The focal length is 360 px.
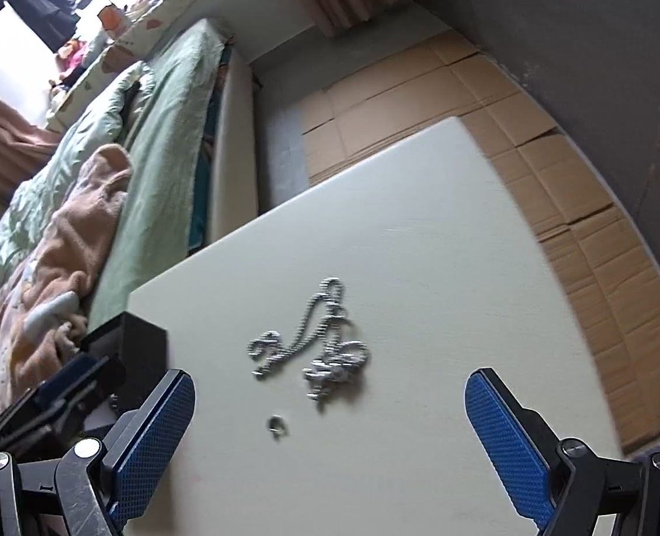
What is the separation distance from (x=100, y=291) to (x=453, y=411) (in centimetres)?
52.1

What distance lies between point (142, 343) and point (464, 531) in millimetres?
314

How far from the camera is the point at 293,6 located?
132.3cm

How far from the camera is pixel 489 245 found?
0.221 meters

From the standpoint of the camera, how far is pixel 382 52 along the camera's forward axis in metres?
1.199

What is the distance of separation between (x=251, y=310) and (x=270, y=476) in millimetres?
141

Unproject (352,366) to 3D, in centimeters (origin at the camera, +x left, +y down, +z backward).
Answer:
(-1.5, 6.6, -23.3)

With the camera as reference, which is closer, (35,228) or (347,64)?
(35,228)

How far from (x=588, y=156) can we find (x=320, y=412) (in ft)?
2.594

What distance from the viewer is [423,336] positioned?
0.221 m

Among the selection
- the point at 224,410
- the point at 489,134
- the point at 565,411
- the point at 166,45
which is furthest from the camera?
the point at 166,45

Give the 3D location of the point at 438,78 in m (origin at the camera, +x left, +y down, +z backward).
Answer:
(-0.341, -0.598, -0.981)

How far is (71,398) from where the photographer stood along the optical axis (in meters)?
0.144

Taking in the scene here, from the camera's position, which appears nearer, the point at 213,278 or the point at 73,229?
the point at 213,278

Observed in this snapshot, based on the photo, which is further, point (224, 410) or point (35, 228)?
point (35, 228)

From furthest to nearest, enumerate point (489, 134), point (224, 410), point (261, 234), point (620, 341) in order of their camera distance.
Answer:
point (489, 134) > point (620, 341) > point (261, 234) > point (224, 410)

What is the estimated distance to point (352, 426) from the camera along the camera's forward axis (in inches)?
8.56

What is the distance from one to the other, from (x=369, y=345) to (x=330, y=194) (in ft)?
0.480

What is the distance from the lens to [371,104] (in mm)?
1071

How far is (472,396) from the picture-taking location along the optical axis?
104mm

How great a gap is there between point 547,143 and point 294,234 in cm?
71.7

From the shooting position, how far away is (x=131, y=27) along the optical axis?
3.953ft

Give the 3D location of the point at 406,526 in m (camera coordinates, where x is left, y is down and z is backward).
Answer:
(-0.045, 0.152, -0.168)
